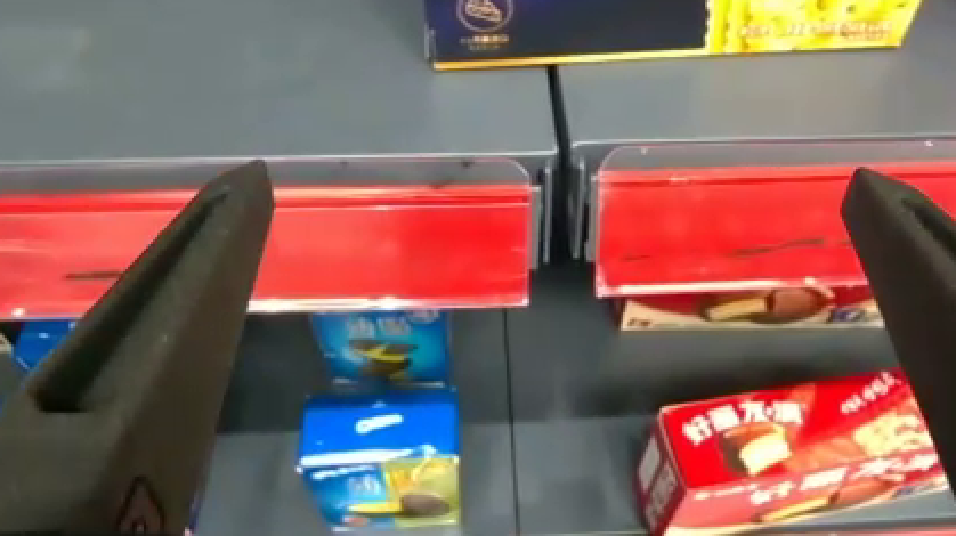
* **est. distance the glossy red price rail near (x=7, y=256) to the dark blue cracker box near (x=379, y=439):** 28 cm
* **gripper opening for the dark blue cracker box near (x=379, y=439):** 9 cm
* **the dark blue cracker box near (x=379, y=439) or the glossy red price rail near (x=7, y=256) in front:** the glossy red price rail
